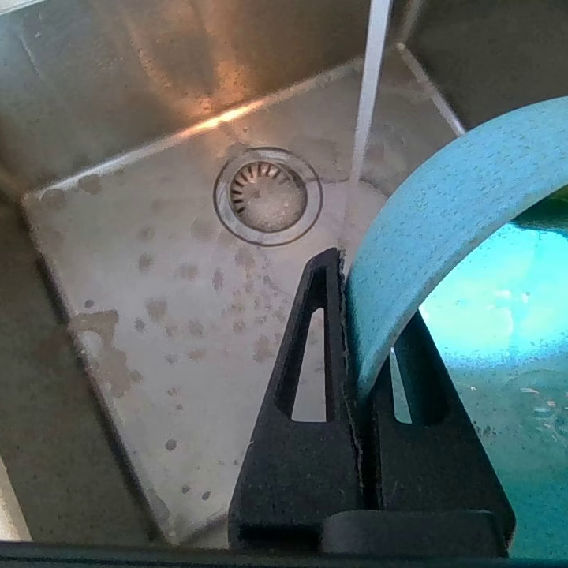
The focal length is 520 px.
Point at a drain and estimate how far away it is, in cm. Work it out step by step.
Location: (267, 190)
Endpoints: (214, 196), (321, 196)
Apparent size = 321 - 214 = 107 px
Actual size ~ 11.5 cm
Depth = focal length * actual size / apparent size = 520 * 11.5 / 107 = 55.9 cm
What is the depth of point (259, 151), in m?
0.568
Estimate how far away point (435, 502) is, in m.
0.072
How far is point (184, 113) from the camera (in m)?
0.531
